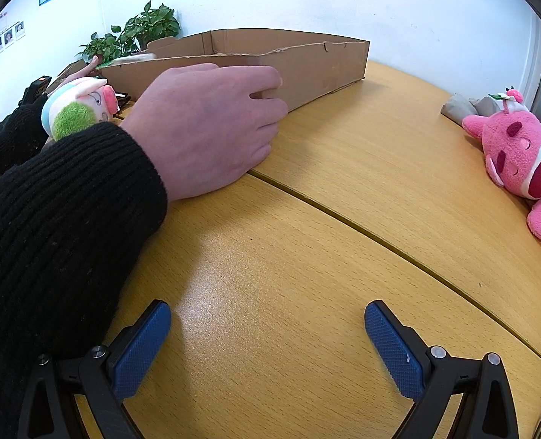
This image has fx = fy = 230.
camera to point (230,383) distance pls
Use a full sentence.
Answer: From the viewpoint of this photo, point (230,383) is 90 millimeters away.
Let me know the depth of point (392,396). Use a full sentence.
Answer: The estimated depth of point (392,396) from the camera is 80 millimeters.
Is point (312,207) nearer than 300 millimeters to the camera or not? (yes/no)
Answer: yes
I need to know which is nearer the camera, point (237,243) or point (251,293). Use a full sentence.
Answer: In the depth comparison of point (237,243) and point (251,293), the closer one is point (251,293).
What depth does the camera see point (404,204) at? Use a full sentence.
Answer: The z-distance from the camera to point (404,204) is 162 millimeters.
